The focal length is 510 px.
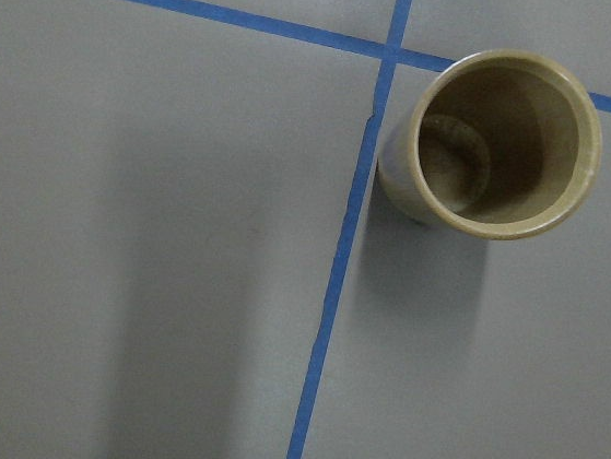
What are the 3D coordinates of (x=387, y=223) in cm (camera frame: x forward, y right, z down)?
(34.5, 5.6, -0.4)

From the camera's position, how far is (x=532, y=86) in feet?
0.78

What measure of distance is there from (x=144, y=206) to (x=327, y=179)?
127mm

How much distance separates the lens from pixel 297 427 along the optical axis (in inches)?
14.00

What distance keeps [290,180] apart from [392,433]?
7.47 inches

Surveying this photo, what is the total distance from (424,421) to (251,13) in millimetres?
304

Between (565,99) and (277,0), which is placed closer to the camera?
(565,99)

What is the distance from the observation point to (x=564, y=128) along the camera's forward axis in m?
0.23

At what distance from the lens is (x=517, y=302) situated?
0.34m

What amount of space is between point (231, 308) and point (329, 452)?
4.82 inches

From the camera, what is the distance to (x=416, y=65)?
33.9 cm

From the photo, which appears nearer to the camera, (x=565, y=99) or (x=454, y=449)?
(x=565, y=99)

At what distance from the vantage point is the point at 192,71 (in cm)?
34.4

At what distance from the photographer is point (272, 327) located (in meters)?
0.35

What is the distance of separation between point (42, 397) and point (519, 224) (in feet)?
1.10

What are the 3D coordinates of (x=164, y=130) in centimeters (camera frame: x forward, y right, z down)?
(34.7, -9.6, -6.8)

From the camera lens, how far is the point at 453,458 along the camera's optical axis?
353 mm

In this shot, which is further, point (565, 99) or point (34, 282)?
point (34, 282)

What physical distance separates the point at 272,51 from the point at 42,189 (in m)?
0.18

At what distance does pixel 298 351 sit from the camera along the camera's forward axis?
0.35 m

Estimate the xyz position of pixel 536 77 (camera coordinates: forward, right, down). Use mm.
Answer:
(228, 106, -70)
